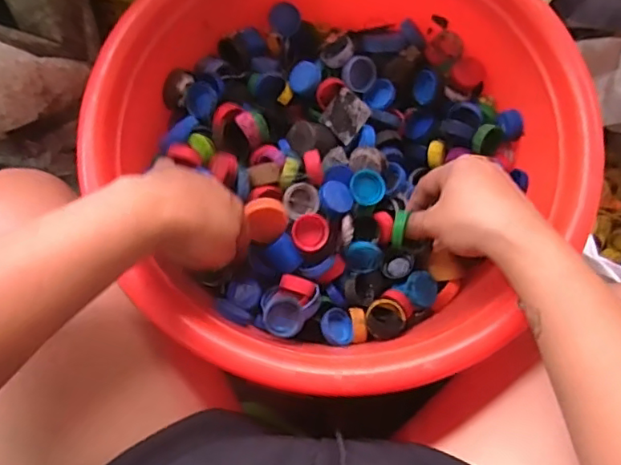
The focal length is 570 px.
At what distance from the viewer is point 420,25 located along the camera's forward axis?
54.5 cm

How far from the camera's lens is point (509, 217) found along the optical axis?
1.209 ft

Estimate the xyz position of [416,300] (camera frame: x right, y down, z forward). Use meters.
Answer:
(0.090, 0.057, 0.482)

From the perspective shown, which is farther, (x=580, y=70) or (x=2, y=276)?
(x=580, y=70)

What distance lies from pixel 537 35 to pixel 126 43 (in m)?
0.333

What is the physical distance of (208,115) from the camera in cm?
51.7

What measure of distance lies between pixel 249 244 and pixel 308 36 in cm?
23.0

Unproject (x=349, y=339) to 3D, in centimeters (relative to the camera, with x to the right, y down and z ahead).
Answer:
(3.3, 9.0, 48.0)

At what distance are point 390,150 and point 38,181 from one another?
29.4 centimetres

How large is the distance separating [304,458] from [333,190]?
0.745 feet

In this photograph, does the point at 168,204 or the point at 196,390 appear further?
the point at 196,390

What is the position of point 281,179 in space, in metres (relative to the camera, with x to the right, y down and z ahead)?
(-0.025, -0.045, 0.490)

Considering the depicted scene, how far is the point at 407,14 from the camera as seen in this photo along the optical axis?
0.542 meters

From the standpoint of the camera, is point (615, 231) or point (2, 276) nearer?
point (2, 276)

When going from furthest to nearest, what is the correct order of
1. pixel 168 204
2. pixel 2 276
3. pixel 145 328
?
pixel 145 328 > pixel 168 204 > pixel 2 276

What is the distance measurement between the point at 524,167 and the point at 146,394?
0.365m

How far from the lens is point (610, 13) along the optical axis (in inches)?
25.01

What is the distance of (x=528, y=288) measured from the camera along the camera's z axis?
0.347m

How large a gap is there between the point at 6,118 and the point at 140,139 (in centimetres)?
13.3

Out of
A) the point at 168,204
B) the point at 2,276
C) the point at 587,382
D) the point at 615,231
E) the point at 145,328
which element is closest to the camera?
the point at 2,276

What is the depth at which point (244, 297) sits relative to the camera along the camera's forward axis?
48.0 cm

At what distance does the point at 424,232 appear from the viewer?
1.373 feet

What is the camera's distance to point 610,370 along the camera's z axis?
0.995 feet
